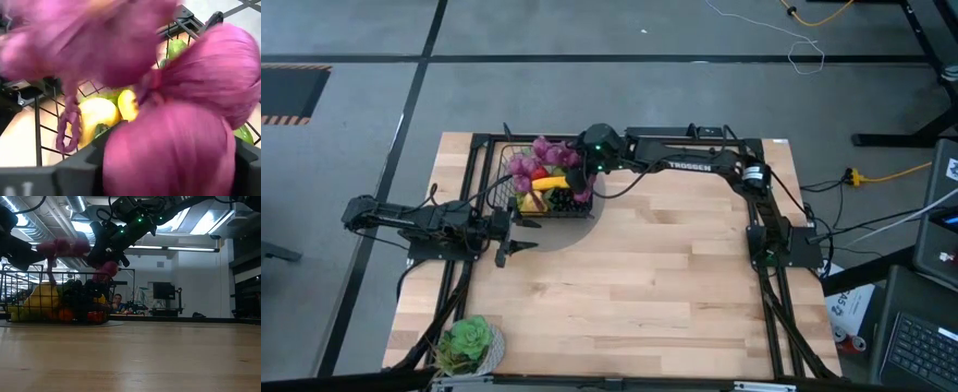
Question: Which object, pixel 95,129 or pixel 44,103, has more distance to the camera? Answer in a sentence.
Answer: Pixel 44,103 is the more distant one.

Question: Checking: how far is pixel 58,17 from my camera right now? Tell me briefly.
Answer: Estimated at 81 millimetres.

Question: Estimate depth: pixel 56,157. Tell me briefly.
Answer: About 326 millimetres.

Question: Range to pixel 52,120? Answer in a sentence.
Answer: Pixel 52,120 sits about 379 millimetres away.

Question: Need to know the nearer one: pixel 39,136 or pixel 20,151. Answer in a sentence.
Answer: That's pixel 39,136.

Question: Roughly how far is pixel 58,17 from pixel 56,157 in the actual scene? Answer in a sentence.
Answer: It comes to 299 millimetres.

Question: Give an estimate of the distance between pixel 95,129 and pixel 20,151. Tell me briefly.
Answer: Somewhere around 247 millimetres.

